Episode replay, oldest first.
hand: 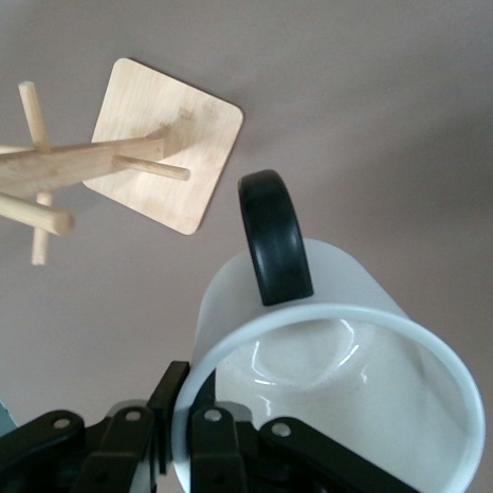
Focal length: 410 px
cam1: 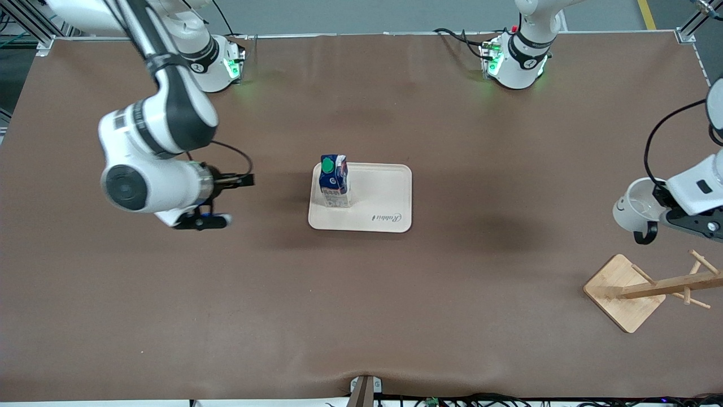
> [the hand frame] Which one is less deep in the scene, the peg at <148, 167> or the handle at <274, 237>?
The closer one is the handle.
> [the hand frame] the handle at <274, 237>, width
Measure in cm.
It measures about 1.6 centimetres.
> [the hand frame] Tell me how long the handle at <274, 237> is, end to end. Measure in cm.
4.1 centimetres end to end.
